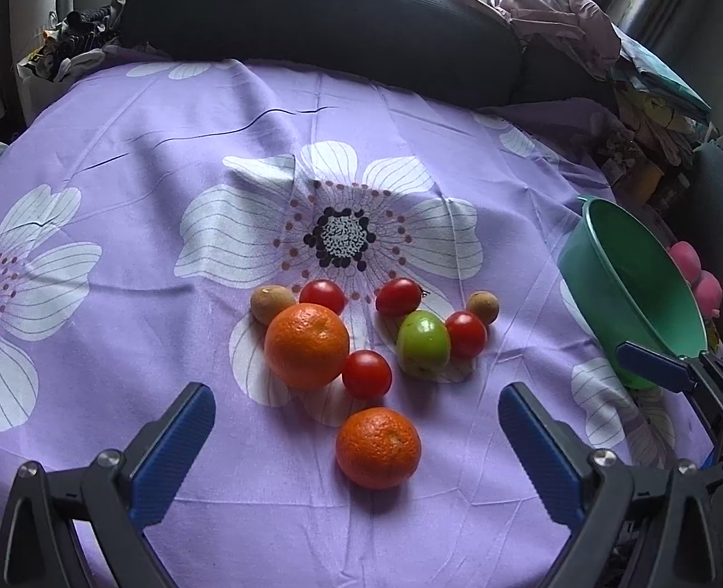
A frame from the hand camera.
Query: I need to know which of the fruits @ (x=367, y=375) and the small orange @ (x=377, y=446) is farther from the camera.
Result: The fruits
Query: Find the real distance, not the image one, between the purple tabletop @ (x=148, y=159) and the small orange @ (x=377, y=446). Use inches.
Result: ~11.5in
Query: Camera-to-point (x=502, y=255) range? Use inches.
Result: ~10.8in
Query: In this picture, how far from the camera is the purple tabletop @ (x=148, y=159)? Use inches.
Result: ~9.6in
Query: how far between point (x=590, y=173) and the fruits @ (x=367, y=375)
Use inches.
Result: ~21.9in
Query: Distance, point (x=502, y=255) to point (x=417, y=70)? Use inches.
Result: ~16.3in
